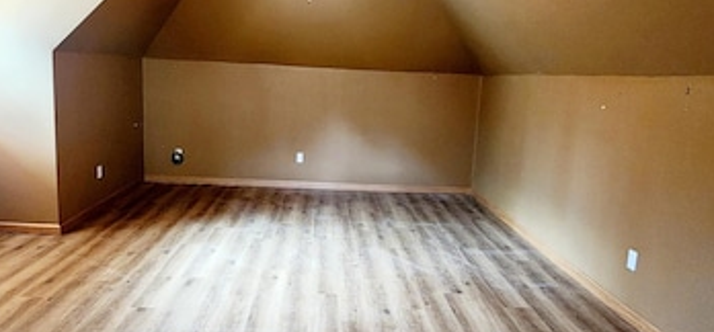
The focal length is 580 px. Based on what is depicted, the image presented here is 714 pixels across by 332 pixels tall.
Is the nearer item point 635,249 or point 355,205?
point 635,249

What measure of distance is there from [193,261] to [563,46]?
110 inches

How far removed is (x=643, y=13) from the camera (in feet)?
8.88

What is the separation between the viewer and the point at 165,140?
20.8 feet

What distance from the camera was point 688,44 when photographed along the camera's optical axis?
2605 millimetres

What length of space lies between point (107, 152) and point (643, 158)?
4.36m

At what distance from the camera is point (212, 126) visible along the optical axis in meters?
6.34

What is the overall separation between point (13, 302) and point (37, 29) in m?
1.95

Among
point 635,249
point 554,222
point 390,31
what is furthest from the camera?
point 390,31

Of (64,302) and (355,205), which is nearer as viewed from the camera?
(64,302)

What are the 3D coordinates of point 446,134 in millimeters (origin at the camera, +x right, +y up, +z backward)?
(980, 351, -6465)

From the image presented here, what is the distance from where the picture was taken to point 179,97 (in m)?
6.27

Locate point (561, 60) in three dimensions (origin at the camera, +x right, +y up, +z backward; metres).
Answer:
(1.39, 0.72, -4.02)

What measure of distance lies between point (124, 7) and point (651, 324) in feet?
13.4

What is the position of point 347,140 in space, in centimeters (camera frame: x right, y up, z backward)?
(-11, 28, -642)

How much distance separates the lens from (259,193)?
20.0 feet

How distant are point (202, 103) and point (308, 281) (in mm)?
3380

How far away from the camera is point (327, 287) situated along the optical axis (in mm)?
3466

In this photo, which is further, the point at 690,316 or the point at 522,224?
the point at 522,224

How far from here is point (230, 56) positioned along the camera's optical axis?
611 centimetres

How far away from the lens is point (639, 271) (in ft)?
10.3

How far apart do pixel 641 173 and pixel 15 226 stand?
14.0ft

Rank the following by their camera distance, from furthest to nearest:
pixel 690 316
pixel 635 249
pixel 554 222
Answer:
pixel 554 222 > pixel 635 249 > pixel 690 316
